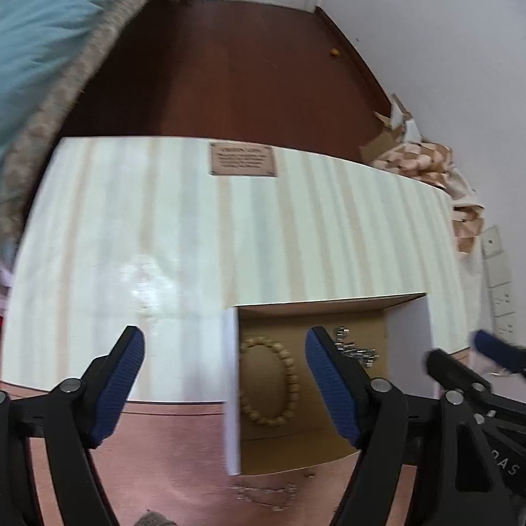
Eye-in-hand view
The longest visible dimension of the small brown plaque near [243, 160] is 7.5 cm.
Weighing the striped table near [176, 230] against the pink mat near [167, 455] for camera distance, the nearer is the pink mat.
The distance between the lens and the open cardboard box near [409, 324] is 21.3 cm.
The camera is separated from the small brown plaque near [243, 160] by 30.2 cm.
